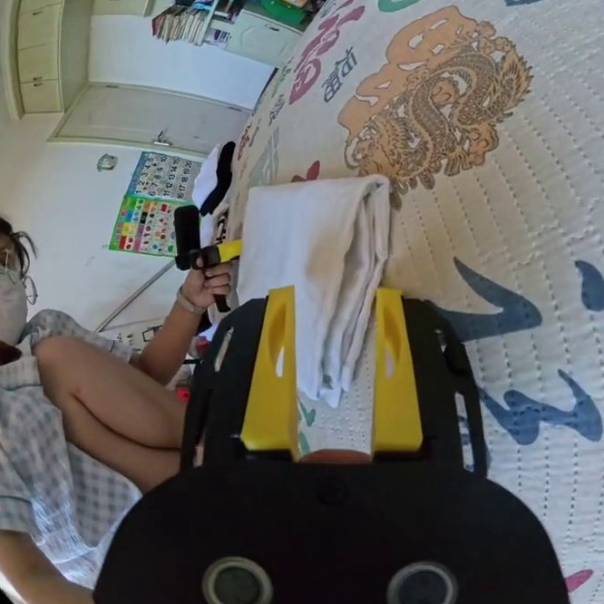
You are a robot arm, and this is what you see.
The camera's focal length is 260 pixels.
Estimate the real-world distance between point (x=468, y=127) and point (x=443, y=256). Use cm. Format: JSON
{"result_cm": 6.9}
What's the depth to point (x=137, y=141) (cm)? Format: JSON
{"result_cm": 158.7}
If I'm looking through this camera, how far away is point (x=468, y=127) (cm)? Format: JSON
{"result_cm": 9.0}
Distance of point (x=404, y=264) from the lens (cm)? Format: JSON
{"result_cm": 12.6}
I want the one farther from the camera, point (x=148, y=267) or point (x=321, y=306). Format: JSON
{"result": "point (x=148, y=267)"}
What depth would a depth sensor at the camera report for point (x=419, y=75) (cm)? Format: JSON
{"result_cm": 11.6}
